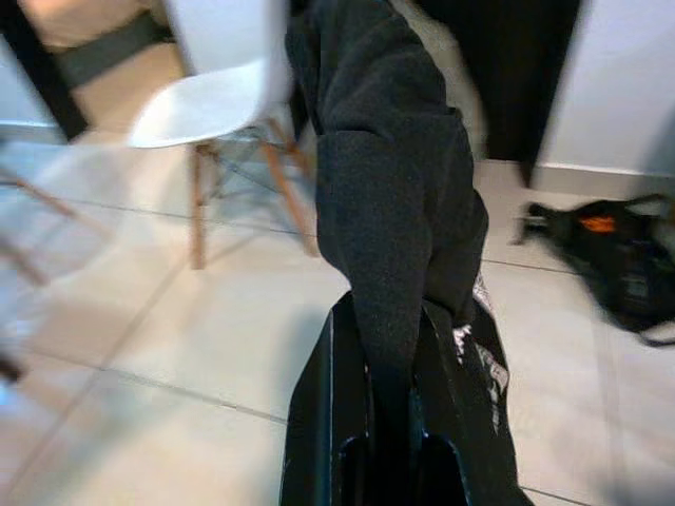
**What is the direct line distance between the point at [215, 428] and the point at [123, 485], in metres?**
0.194 metres

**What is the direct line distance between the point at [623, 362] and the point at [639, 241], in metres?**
0.272 metres

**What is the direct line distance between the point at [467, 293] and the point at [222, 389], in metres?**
0.878 metres

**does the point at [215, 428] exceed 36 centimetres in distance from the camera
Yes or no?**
Yes

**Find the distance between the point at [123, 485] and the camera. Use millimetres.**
815 millimetres

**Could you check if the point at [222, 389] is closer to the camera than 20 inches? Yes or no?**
No

